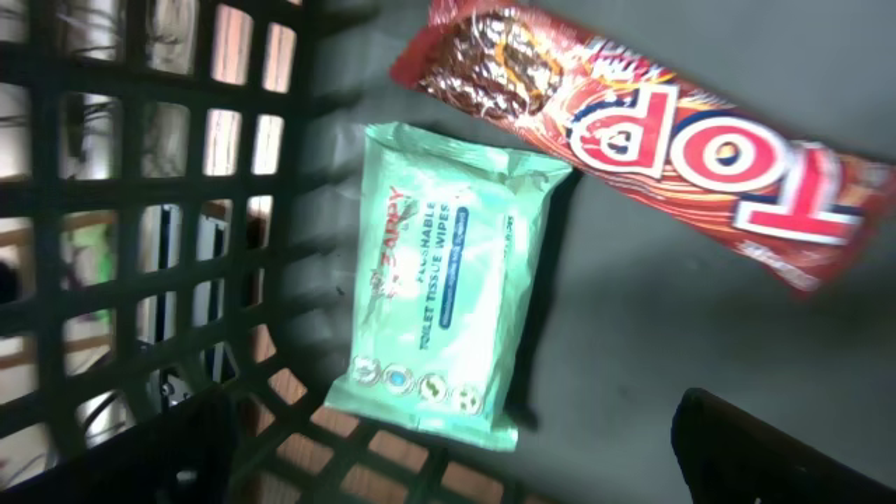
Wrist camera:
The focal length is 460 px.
Q: Suppose the camera faces due south. Is the red snack wrapper on the west or east side of the pale green packet seen at x=455, y=193?
A: west
B: east
A: A
Q: Which of the image's two halves, right or left, should you print if you want the red snack wrapper in the print?
A: right
B: left
A: A
